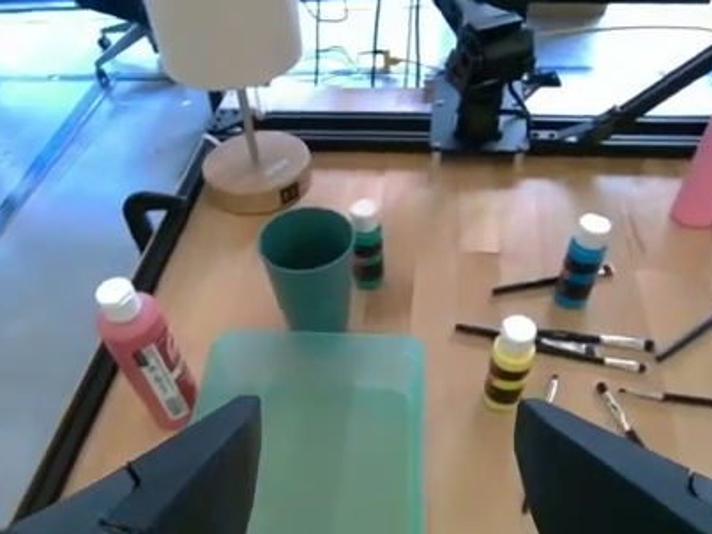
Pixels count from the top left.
If someone said the camera shows the white cap at pixel (119, 299) on the gripper's left, would you agree or disagree?
Options: agree | disagree
Answer: agree
Would tapping the white cap at pixel (119, 299) from the right move it closer to the middle of the image?
Options: yes | no
Answer: no
